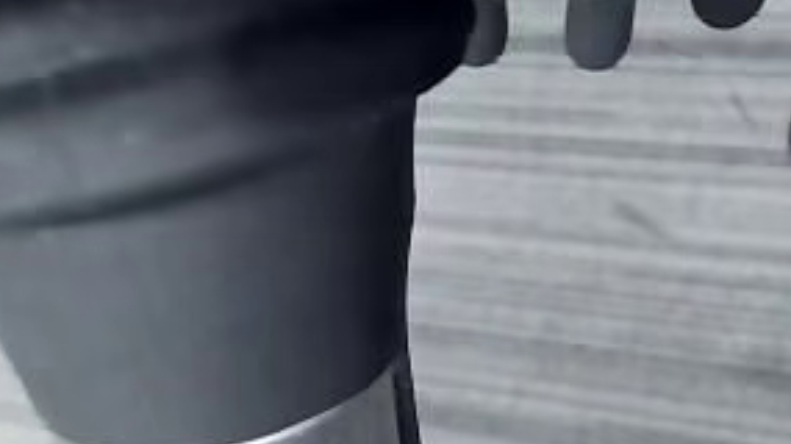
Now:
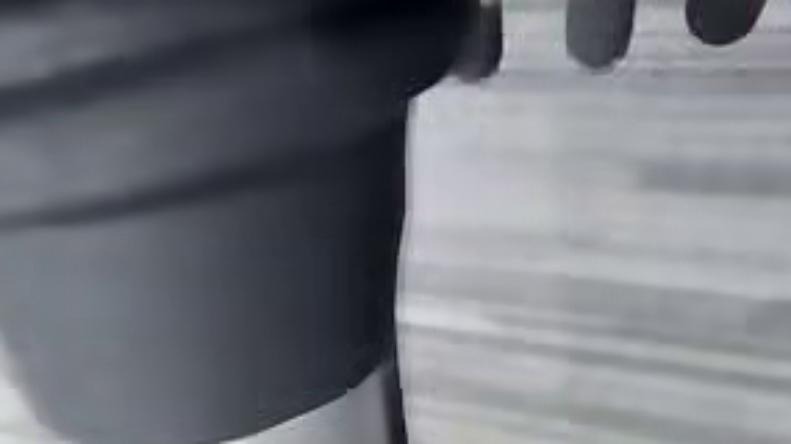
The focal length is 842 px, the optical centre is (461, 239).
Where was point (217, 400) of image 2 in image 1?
on the gripper
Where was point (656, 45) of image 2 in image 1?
hidden
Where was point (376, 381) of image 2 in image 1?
on the gripper
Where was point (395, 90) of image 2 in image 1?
on the gripper
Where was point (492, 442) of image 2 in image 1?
out of view
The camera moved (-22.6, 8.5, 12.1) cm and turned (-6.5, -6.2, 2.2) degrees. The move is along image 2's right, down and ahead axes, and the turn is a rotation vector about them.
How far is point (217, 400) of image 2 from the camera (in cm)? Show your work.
Same point in image 1: it moves with the camera, so can't triangulate
Estimated depth: about 7.1 cm
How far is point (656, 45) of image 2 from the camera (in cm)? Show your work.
Same point in image 1: hidden, so can't triangulate
Estimated depth: about 61.9 cm
